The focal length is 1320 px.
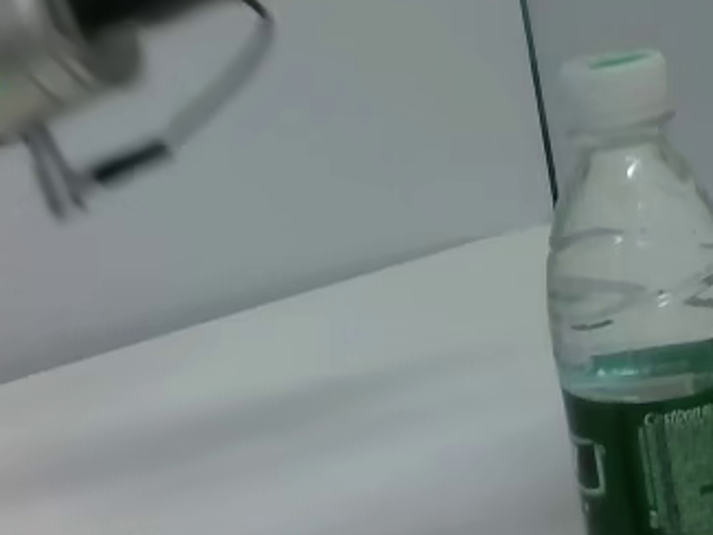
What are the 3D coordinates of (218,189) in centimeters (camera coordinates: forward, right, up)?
(82.9, -8.5, 4.8)

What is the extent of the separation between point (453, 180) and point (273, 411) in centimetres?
27.5

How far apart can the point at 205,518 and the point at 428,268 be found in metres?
0.318

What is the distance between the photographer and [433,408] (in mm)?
621

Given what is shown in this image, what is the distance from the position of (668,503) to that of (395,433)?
0.754 feet

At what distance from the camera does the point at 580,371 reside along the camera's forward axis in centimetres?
38.9

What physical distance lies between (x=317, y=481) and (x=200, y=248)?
0.961 feet

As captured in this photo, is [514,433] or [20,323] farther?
[20,323]

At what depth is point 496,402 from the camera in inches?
24.08

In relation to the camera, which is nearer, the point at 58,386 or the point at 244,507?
the point at 244,507

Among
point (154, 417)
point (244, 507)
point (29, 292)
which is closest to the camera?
point (244, 507)

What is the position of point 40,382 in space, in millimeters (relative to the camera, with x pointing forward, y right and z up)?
(776, -177, -64)

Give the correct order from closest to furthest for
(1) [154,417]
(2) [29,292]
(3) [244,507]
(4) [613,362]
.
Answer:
(4) [613,362] → (3) [244,507] → (1) [154,417] → (2) [29,292]

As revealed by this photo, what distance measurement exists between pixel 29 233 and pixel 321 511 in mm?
333

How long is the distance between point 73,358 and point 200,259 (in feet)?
0.311

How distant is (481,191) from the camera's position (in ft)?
2.911

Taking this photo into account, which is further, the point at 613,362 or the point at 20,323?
the point at 20,323

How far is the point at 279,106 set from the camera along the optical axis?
0.830 metres

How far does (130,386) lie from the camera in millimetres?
738

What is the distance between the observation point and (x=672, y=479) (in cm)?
38.2

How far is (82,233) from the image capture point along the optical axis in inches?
31.81

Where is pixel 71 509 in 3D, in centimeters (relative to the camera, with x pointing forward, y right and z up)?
(59.7, -12.3, -10.5)

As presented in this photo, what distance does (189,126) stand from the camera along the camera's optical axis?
32.10 inches
